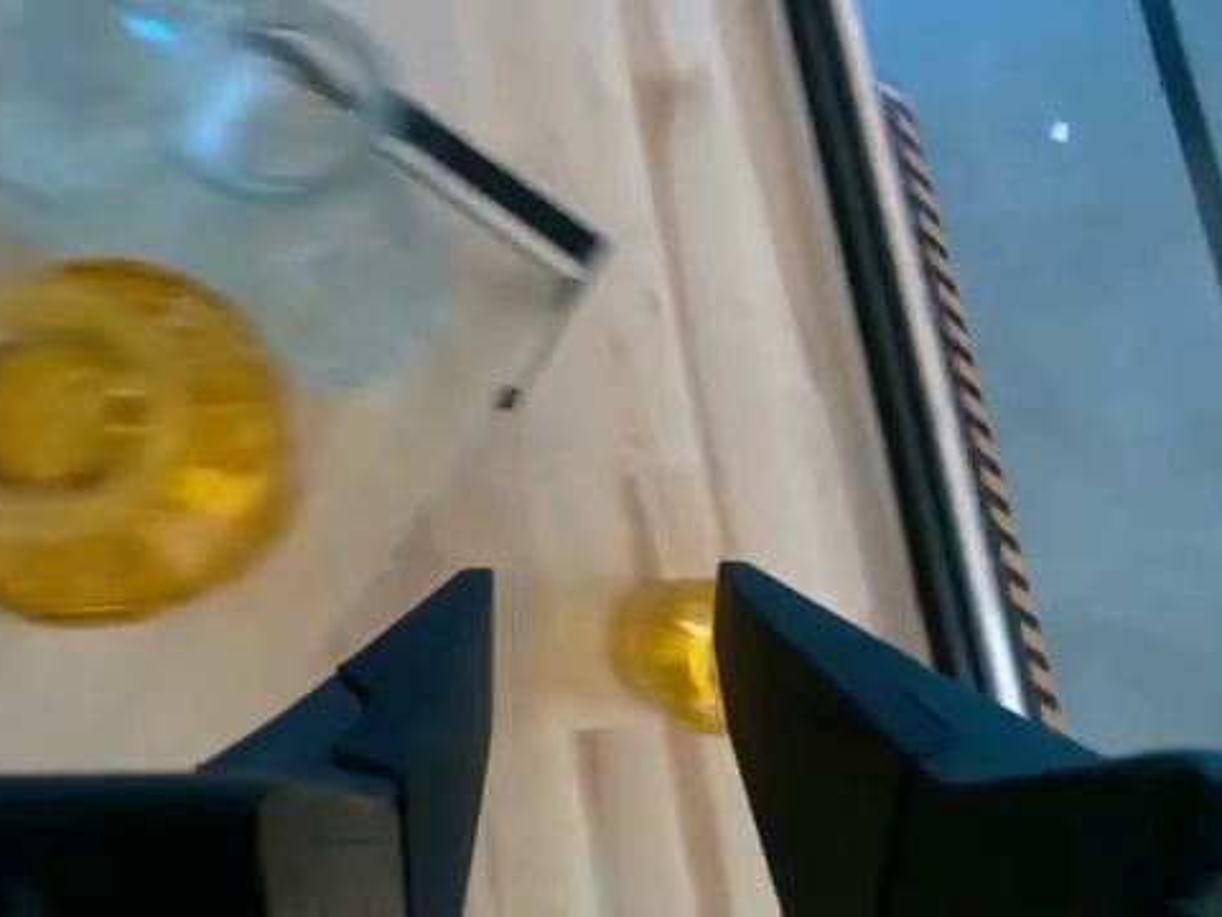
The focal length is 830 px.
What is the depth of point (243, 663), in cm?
22.6
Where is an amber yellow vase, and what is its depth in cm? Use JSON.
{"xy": [95, 419], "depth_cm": 13.8}
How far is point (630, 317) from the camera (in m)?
0.416
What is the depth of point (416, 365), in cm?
24.7
